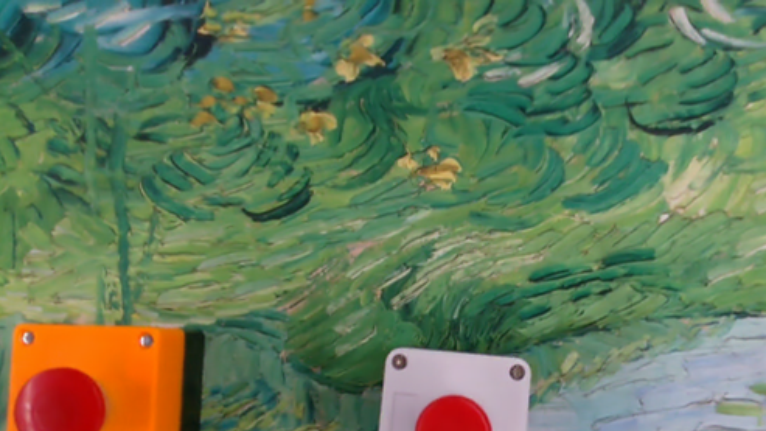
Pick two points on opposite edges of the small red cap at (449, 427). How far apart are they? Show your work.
Real size ≈ 3.4 cm
Endpoints: (415, 427), (491, 427)
Size in pixels = 491 - 415 = 76 px
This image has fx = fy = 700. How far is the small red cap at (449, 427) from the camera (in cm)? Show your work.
Distance from the camera = focal length · real size / size in pixels = 700 · 3.4 / 76 = 31.3 cm
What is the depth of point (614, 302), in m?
0.41
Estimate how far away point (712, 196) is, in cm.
42.0
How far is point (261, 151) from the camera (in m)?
0.42
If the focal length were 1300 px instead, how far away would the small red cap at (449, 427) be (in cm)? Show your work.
Distance from the camera = focal length · real size / size in pixels = 1300 · 3.4 / 76 = 58.2 cm
